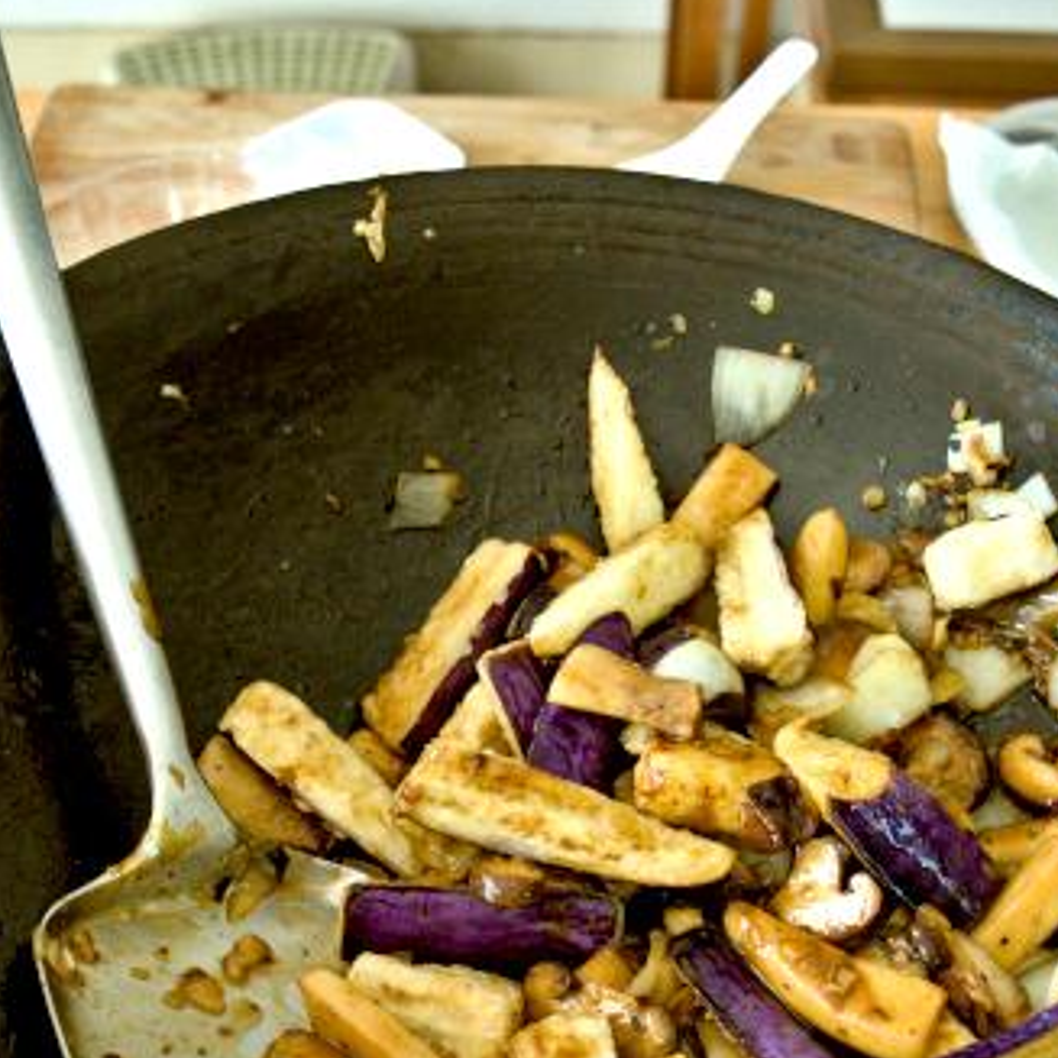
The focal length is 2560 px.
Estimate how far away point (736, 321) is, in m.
0.664
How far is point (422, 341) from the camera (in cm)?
66.1
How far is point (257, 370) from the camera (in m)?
0.648
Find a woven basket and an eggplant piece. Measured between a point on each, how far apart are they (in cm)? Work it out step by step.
Woven basket: at (273, 59), depth ≈ 125.0 cm
Eggplant piece: at (1043, 1040), depth ≈ 55.2 cm
Difference in the image plane ≈ 47.4 cm
Depth difference = 125.0 - 55.2 = 69.8 cm
Distance = √(difference in the image plane² + depth difference²) = √(47.4² + 69.8²) = 84.4 cm
